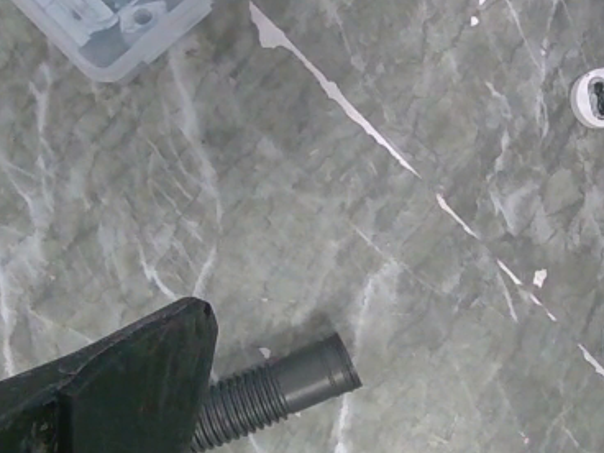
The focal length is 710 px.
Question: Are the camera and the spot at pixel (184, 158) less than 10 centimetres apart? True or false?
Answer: False

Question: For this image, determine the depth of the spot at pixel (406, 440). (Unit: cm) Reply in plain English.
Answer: Depth: 31.6 centimetres.

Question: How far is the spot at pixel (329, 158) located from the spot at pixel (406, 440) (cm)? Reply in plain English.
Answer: My estimate is 13.1 centimetres.

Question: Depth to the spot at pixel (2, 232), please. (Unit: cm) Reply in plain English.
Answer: The spot at pixel (2, 232) sits about 30.5 centimetres away.

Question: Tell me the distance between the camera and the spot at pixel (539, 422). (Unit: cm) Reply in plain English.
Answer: It's 31.9 centimetres away.

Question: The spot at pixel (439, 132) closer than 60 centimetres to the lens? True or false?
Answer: True

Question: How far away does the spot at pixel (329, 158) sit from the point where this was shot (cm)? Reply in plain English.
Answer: Maybe 31.2 centimetres.

